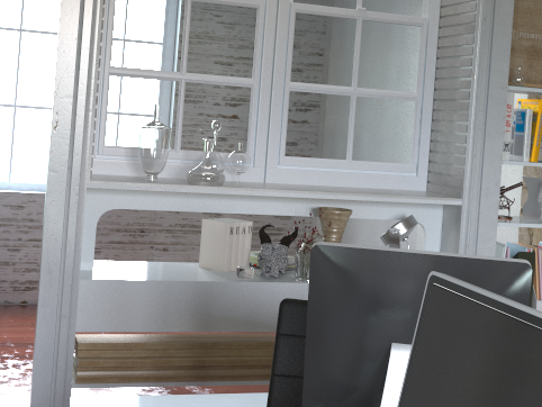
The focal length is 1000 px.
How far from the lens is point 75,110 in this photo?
3519 millimetres

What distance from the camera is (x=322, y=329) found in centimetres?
225

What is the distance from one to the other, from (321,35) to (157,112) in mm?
809

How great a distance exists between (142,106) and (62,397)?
44.8 inches

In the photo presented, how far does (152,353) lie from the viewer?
371 cm

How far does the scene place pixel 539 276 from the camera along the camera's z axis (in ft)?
13.8

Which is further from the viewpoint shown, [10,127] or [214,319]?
[10,127]

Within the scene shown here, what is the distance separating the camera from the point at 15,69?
723 cm

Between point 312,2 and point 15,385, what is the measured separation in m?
2.59

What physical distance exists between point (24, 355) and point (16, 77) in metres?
2.27

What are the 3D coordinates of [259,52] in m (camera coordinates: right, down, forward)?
(-0.05, -0.62, 4.04)

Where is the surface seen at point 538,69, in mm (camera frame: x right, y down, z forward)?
(1145, -574, 4187)

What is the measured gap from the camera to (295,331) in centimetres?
314

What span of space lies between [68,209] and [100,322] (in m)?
0.42

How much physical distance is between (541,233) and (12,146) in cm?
410

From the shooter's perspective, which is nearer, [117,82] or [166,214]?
[117,82]

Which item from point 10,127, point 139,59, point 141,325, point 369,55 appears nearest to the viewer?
point 141,325

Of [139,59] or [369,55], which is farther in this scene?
[369,55]

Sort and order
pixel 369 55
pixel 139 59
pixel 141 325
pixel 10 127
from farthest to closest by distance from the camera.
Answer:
pixel 10 127
pixel 369 55
pixel 139 59
pixel 141 325

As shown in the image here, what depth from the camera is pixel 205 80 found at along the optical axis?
399 centimetres

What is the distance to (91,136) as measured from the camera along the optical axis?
3563mm

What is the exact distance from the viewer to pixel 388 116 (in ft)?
14.0

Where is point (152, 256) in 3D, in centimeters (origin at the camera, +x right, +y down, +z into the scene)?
(-88, 39, 751)
